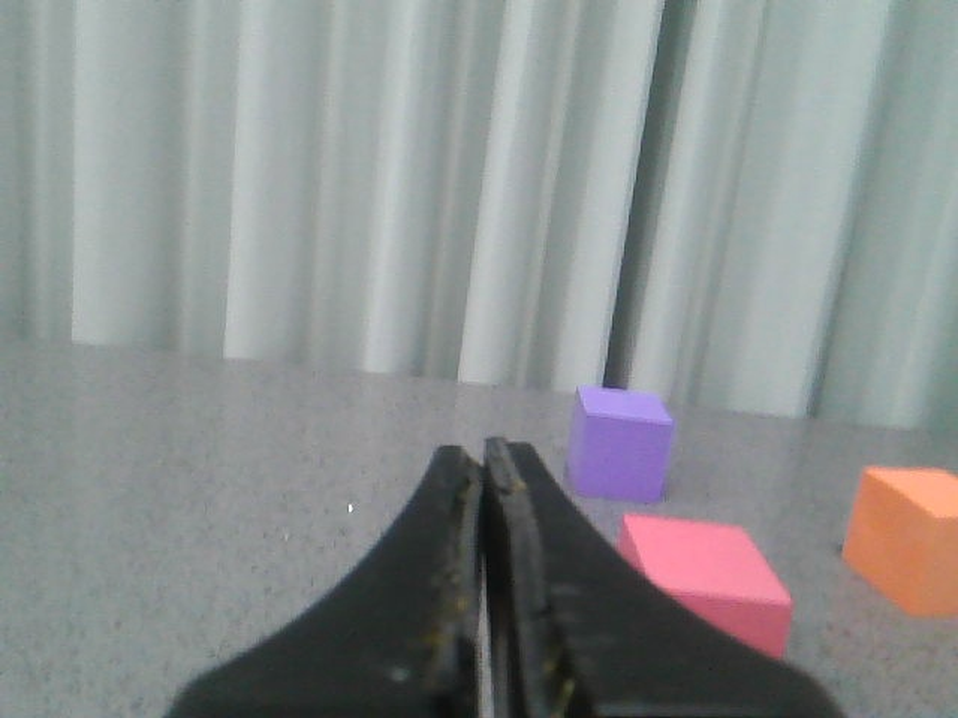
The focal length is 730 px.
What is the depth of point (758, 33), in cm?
69.7
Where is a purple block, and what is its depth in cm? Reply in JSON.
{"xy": [620, 442], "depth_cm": 50.7}
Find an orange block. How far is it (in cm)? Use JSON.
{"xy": [903, 527], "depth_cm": 42.9}
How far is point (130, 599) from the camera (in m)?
0.35
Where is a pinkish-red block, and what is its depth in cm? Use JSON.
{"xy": [710, 567], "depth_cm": 32.0}
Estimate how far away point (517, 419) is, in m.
0.65
